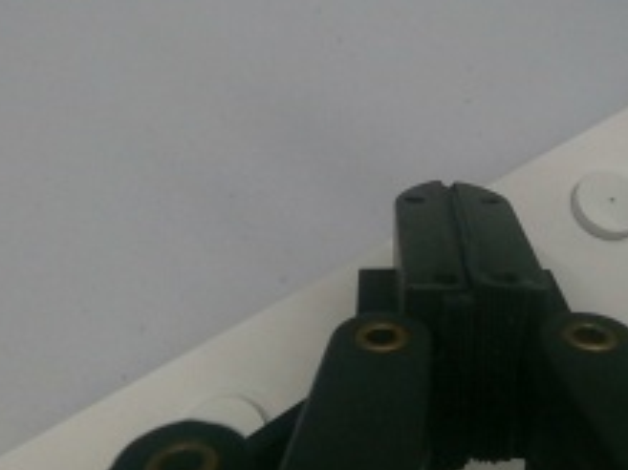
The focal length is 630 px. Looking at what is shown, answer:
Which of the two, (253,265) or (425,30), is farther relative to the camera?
(425,30)

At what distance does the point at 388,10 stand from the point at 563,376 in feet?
0.48

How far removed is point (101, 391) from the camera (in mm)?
137

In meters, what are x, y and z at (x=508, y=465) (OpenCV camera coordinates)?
(0.025, 0.030, 0.080)

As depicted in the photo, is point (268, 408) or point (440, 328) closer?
point (440, 328)

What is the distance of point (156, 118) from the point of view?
0.17 metres

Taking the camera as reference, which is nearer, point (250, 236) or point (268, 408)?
point (268, 408)

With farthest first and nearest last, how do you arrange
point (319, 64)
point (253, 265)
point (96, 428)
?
point (319, 64), point (253, 265), point (96, 428)

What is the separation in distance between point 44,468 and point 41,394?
0.04 m

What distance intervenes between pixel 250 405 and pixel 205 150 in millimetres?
80

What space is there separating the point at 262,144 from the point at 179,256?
0.04m

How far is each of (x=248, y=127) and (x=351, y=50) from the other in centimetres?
3.9

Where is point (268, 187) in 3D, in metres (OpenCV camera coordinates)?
(-0.011, -0.012, 0.157)

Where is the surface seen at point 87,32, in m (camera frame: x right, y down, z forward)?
(-0.064, -0.058, 0.181)

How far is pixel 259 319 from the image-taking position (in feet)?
0.36

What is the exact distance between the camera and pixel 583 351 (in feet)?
0.22

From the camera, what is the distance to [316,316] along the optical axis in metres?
0.11

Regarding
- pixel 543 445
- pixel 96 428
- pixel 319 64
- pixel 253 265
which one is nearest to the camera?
pixel 543 445

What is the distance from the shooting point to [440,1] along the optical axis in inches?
7.27

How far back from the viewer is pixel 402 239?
8.6cm

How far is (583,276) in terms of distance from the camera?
11.2cm

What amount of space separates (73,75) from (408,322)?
13.7cm

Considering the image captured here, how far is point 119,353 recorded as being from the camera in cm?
14.0
